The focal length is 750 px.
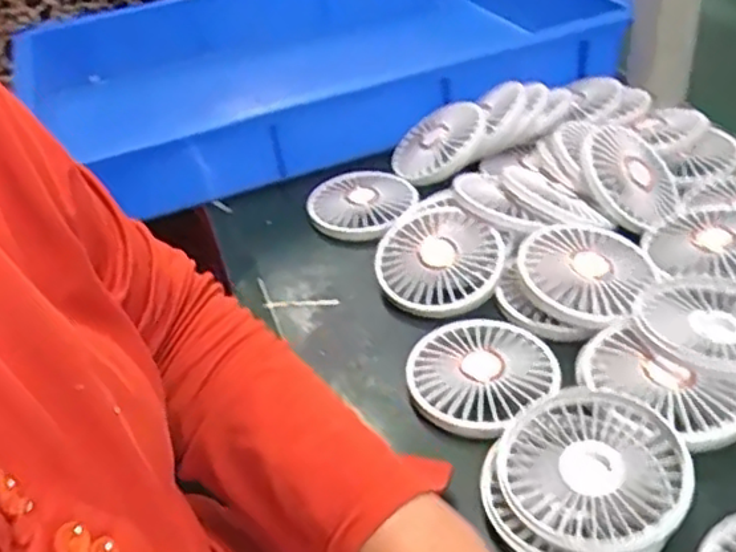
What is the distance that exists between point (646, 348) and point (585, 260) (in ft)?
0.26

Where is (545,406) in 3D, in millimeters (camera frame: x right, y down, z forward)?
(95, 70, 405)

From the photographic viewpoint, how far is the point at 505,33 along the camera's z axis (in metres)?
0.84

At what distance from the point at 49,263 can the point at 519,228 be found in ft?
1.09

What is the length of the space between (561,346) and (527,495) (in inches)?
4.64

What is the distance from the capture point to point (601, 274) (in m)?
0.47

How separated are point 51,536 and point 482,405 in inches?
10.27

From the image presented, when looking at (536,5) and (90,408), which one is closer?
(90,408)

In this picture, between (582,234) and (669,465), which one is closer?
(669,465)

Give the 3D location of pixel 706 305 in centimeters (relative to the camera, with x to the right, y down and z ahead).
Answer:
(20.0, 1.8, 44.8)

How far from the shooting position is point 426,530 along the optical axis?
1.052 ft

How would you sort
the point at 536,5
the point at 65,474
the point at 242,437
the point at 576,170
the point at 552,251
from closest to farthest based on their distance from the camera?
the point at 65,474 < the point at 242,437 < the point at 552,251 < the point at 576,170 < the point at 536,5

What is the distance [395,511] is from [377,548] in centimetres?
1.8

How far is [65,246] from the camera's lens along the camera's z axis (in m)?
0.28

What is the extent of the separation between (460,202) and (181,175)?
0.25 metres

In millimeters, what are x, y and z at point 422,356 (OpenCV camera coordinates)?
(33, 49, 462)

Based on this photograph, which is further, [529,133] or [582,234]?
[529,133]

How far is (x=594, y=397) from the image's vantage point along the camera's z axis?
1.317ft

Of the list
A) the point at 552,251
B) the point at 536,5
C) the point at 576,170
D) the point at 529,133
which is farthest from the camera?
the point at 536,5

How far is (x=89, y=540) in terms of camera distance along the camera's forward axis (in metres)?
0.23

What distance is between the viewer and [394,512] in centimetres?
32.4

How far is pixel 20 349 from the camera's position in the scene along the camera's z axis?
8.98 inches

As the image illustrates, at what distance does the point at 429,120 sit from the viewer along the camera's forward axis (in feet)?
2.11
